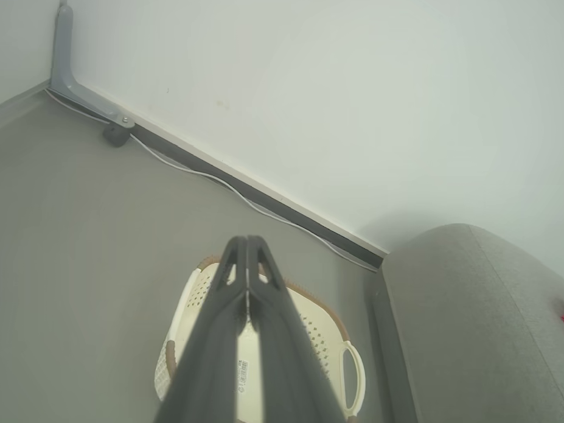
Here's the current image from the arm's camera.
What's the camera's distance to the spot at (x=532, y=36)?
approximately 23.2 inches

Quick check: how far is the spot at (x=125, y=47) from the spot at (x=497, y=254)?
approximately 36.3 inches

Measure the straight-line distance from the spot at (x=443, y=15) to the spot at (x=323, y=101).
approximately 10.6 inches

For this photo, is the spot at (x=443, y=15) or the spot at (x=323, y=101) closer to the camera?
the spot at (x=443, y=15)

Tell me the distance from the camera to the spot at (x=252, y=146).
approximately 31.1 inches

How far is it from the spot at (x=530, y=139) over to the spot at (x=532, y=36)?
approximately 9.2 inches

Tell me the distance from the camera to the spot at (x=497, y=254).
approximately 25.0 inches

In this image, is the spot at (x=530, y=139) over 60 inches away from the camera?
no

